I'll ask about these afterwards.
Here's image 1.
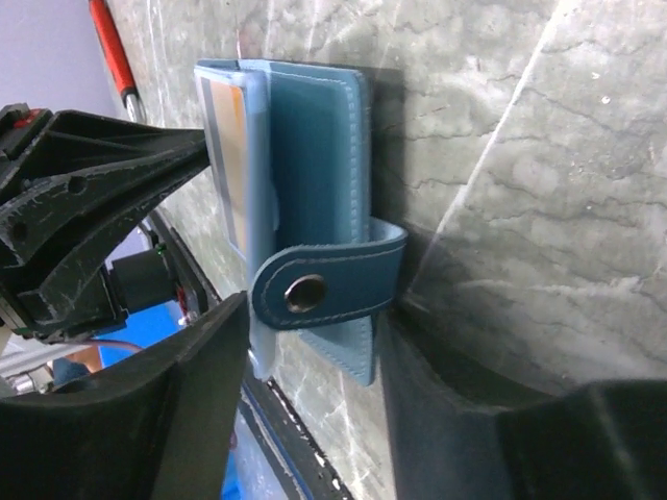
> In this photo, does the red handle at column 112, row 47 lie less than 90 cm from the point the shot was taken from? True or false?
true
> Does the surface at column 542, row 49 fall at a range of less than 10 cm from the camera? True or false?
true
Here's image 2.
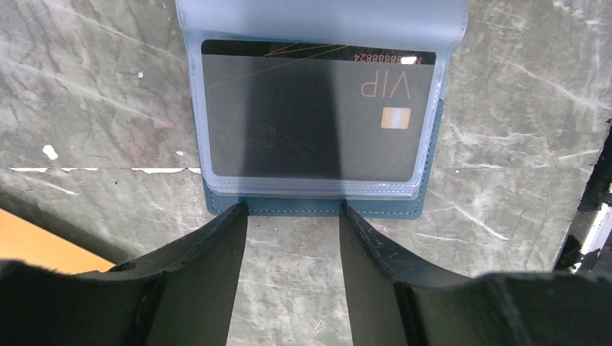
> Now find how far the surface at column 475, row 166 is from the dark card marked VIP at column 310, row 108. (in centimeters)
8.4 cm
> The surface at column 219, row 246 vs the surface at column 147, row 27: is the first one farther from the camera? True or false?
false
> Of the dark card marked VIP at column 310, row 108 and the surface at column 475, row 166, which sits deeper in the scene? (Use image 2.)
the surface at column 475, row 166
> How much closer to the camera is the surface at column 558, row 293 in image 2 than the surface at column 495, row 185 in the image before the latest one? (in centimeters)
6.7 cm
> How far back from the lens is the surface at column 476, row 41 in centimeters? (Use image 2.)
12.3 cm
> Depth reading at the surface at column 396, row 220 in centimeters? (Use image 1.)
13.4 cm
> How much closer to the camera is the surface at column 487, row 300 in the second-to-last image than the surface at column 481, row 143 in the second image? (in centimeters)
2.9 cm
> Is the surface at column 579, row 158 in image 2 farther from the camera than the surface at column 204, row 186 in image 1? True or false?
false
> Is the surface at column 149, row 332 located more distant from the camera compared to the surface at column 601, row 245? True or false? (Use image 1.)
true
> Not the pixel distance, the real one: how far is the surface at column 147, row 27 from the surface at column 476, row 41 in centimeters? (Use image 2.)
13.1 cm
